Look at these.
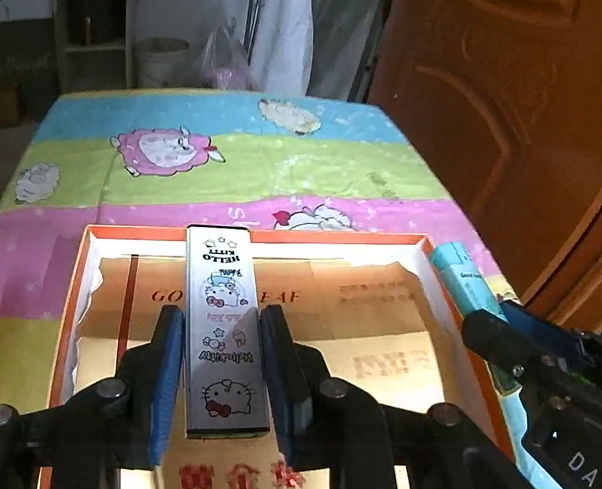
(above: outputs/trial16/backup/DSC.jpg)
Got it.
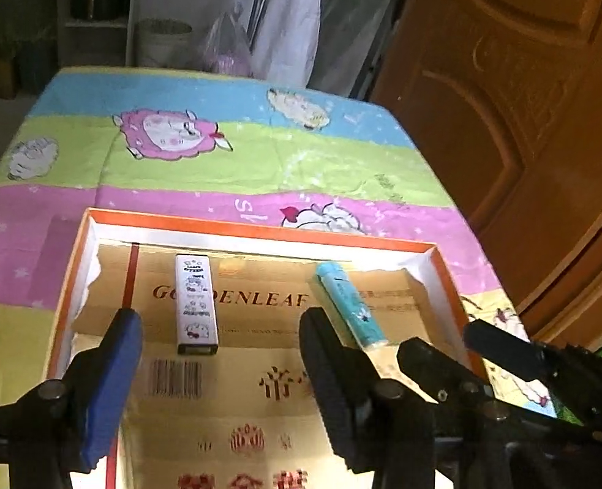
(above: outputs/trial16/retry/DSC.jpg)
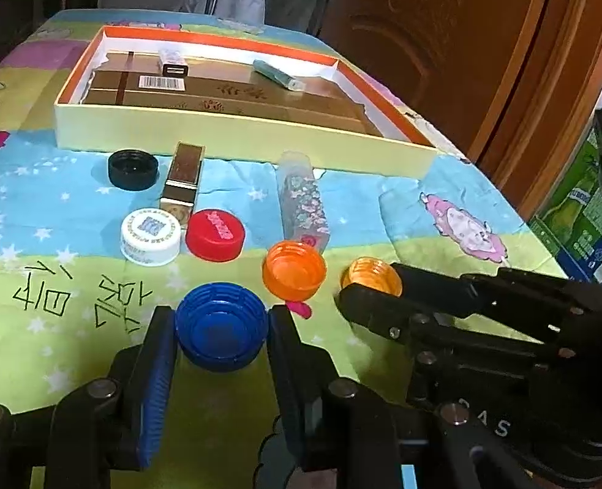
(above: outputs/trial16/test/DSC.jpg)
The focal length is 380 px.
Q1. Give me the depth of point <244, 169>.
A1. Point <244, 169> is at a depth of 25.0 cm.

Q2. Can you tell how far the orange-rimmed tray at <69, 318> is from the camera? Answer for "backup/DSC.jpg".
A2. The z-distance from the camera to the orange-rimmed tray at <69, 318> is 21.0 cm.

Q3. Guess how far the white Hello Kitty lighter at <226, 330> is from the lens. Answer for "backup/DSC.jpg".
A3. In camera coordinates, the white Hello Kitty lighter at <226, 330> has a depth of 11.9 cm.

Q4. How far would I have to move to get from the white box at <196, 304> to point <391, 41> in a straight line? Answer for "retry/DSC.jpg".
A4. The real-world distance between the white box at <196, 304> and point <391, 41> is approximately 111.9 cm.

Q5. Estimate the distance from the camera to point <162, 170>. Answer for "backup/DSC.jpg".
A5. The depth at point <162, 170> is 37.7 cm.

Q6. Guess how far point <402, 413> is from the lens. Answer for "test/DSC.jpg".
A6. As far as I can tell, point <402, 413> is 8.0 cm from the camera.

